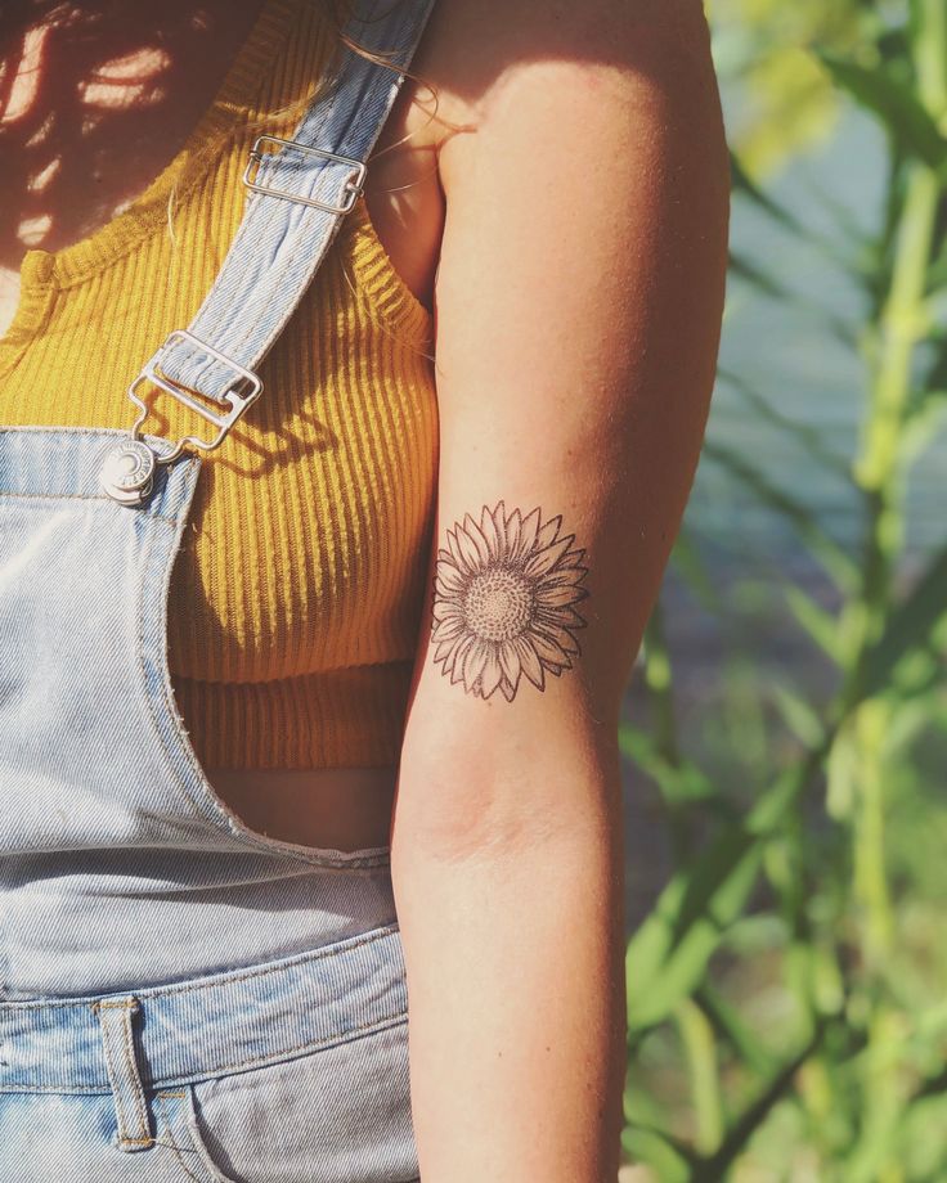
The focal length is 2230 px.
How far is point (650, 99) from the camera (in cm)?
82.0
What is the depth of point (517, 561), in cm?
83.6
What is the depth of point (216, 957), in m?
0.872
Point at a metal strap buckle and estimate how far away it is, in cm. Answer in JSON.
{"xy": [191, 400], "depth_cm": 82.2}
